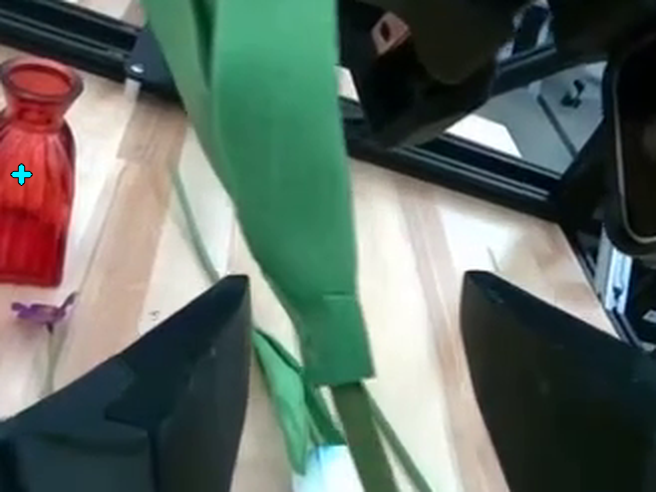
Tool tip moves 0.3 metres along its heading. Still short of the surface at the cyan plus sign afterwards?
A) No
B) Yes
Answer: A
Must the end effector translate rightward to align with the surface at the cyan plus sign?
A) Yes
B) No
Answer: B
